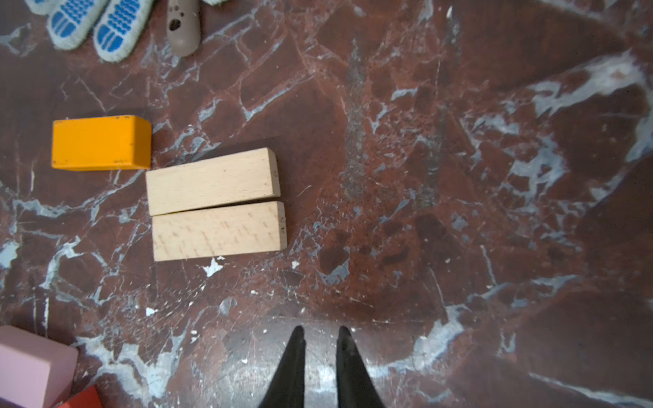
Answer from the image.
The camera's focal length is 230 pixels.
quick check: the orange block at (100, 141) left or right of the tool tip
Left.
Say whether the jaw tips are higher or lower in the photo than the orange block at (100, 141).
Lower.
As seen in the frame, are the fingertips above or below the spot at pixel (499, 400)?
Above.
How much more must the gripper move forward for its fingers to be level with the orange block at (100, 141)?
~82 millimeters.
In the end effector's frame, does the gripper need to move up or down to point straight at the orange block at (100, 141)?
Up.
